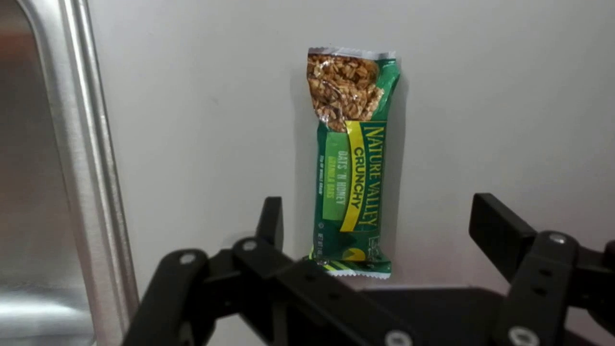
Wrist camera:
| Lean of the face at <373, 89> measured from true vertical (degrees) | 60 |
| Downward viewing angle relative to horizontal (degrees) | 77 |
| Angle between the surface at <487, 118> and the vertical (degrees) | 90 |
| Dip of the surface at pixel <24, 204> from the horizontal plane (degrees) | 2 |
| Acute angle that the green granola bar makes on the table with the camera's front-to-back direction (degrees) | 1 |
